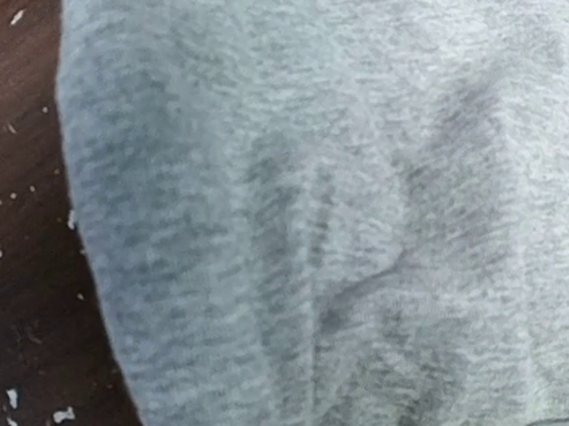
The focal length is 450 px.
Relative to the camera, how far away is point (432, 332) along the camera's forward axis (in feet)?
0.315

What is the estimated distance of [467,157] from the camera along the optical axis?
102 mm

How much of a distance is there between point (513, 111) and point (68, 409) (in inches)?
5.30

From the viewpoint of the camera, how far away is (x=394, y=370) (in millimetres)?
96

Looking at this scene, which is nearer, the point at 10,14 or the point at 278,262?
the point at 278,262

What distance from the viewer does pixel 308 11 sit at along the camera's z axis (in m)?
0.106

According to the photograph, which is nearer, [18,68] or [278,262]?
[278,262]

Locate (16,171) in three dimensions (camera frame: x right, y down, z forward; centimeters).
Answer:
(-7.1, -1.3, 10.6)

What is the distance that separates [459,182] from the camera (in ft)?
0.333

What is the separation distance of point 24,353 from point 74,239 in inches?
1.29

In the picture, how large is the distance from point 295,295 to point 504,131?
6.6cm

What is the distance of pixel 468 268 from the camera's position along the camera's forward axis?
99 mm

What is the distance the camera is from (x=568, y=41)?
110 millimetres

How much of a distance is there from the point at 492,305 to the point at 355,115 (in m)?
0.054

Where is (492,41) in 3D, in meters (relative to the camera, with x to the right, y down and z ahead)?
(0.056, -0.047, 0.109)

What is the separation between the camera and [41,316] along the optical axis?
3.92 inches

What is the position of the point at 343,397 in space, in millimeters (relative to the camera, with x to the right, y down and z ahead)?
(14, 41, 95)

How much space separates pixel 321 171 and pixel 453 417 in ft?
0.214

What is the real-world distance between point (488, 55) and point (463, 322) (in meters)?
0.068

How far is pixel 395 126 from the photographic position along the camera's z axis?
0.339 feet
